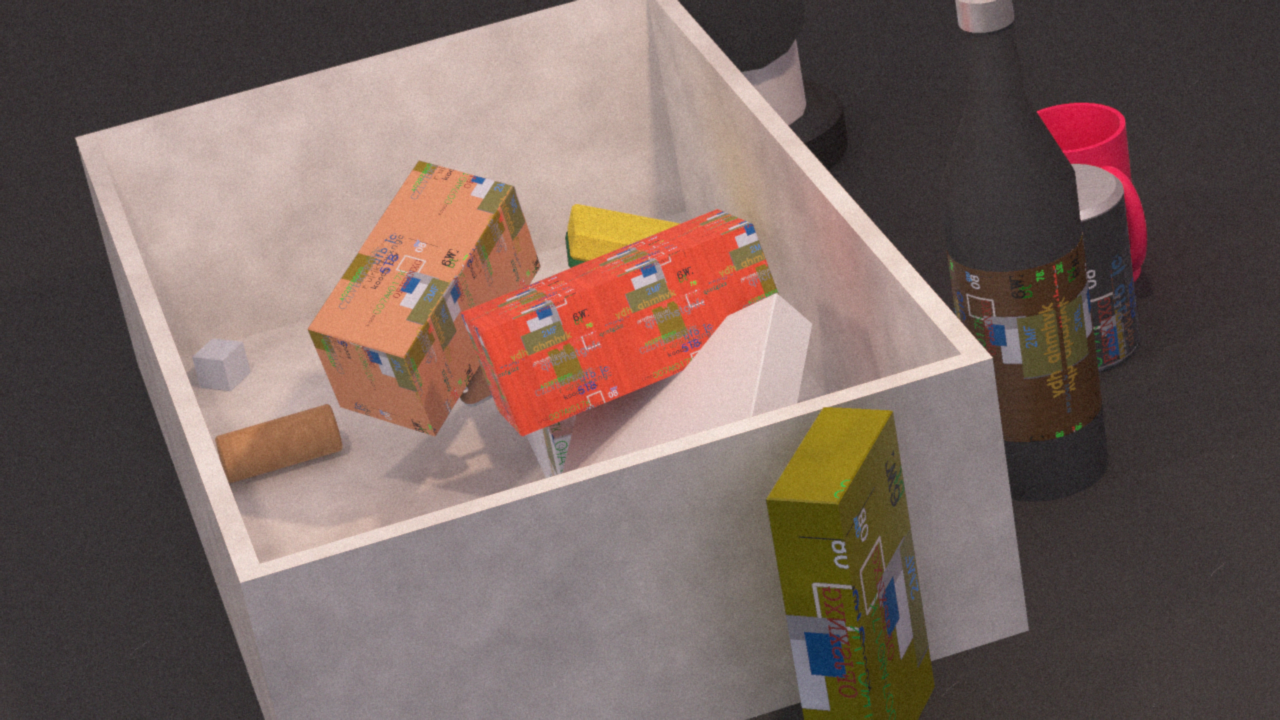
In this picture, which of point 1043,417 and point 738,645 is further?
point 1043,417

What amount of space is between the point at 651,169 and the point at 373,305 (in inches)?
15.19

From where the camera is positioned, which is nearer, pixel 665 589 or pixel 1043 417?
pixel 665 589

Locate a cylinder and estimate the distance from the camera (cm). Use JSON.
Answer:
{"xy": [279, 443], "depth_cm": 205.7}

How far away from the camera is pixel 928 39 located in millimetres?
2483

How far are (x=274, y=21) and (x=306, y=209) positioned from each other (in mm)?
554

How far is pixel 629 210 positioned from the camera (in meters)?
2.281

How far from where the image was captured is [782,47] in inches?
88.96

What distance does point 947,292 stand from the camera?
2.136 meters

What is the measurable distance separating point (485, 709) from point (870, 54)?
0.901 metres

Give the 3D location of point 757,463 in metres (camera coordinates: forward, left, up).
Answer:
(1.697, -0.060, -0.053)

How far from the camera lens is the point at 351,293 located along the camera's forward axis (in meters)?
1.946

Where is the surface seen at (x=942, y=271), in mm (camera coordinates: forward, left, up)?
(2162, -196, 57)

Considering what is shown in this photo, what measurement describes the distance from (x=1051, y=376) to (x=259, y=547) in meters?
0.489

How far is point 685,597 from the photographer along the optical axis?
171.9 cm

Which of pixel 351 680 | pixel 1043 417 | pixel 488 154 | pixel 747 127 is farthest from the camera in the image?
pixel 488 154

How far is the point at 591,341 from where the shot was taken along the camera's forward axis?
182.7cm

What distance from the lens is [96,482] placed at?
210.6 cm
